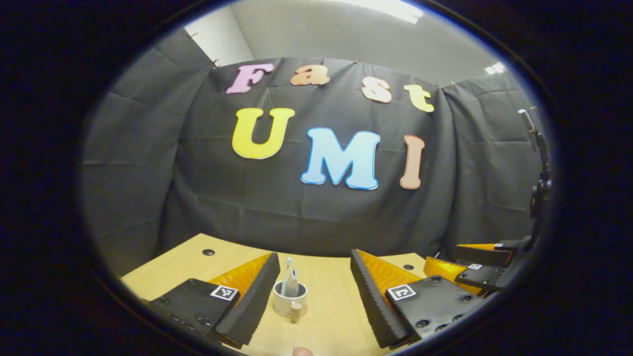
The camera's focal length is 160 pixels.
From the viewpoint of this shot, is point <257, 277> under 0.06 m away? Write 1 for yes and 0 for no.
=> 0
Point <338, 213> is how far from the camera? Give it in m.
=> 0.836 m
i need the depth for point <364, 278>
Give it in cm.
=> 9.2 cm
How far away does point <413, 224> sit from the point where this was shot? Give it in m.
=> 0.844 m
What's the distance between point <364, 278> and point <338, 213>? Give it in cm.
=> 75.4 cm
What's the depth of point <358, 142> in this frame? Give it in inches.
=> 33.1 in
